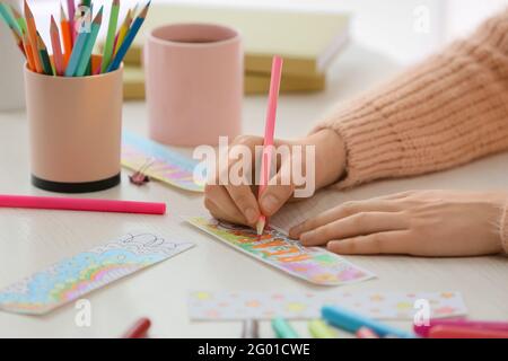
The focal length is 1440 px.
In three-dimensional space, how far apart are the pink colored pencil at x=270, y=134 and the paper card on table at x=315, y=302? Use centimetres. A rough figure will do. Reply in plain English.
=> It comes to 17 cm.
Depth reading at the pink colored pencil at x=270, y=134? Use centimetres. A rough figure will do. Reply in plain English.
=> It's 110 cm away.
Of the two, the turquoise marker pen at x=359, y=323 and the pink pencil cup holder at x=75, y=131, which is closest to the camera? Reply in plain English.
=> The turquoise marker pen, by the look of it.
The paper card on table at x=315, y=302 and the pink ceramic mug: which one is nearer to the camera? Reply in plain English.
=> The paper card on table is closer to the camera.
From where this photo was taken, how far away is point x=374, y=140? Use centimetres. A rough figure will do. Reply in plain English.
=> Approximately 120 cm.
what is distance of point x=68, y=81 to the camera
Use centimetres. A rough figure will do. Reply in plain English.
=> About 112 cm.
